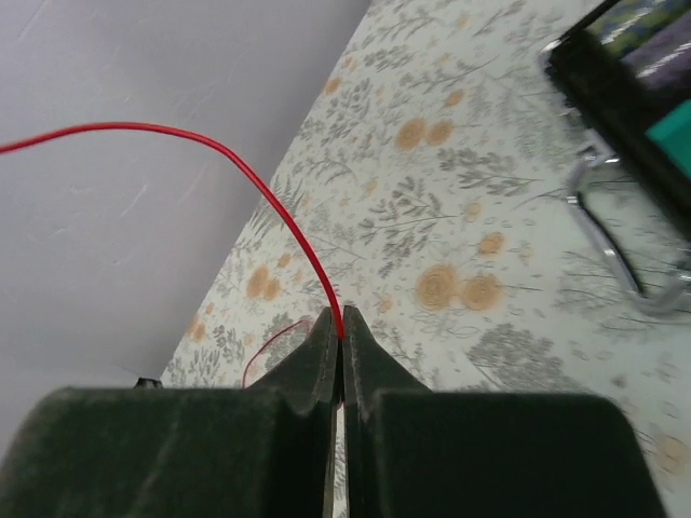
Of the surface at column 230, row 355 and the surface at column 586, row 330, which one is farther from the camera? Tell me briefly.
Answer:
Farther: the surface at column 230, row 355
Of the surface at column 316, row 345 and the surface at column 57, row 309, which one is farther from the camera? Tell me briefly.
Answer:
Farther: the surface at column 57, row 309
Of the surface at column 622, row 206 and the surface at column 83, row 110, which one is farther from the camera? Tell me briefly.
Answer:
Farther: the surface at column 83, row 110
